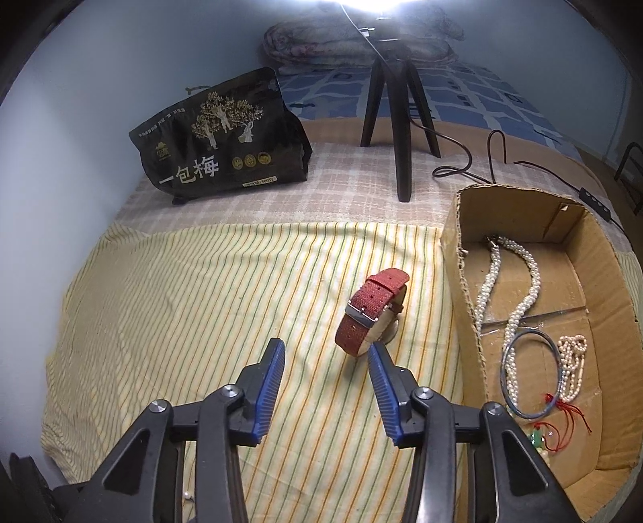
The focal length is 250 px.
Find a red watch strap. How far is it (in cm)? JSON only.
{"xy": [382, 289], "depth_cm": 13.9}
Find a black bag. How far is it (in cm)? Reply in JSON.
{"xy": [233, 135], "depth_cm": 23.8}
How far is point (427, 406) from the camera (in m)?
0.068
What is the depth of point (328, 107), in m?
0.435
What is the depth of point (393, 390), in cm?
7.9
